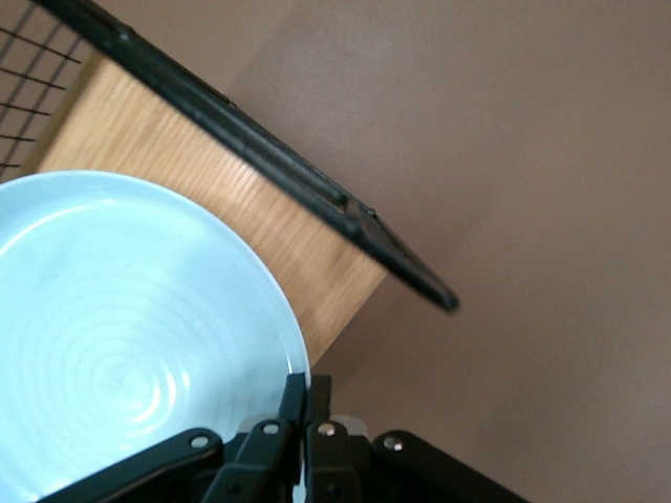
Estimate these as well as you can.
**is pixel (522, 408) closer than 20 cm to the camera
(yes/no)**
no

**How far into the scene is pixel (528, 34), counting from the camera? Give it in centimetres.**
about 30.5 cm

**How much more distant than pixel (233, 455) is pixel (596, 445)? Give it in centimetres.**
about 25.1 cm

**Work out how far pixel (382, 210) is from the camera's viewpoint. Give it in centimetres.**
about 33.0 cm

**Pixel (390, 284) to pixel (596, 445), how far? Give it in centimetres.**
about 24.0 cm

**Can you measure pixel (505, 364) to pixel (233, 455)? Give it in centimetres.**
about 29.9 cm

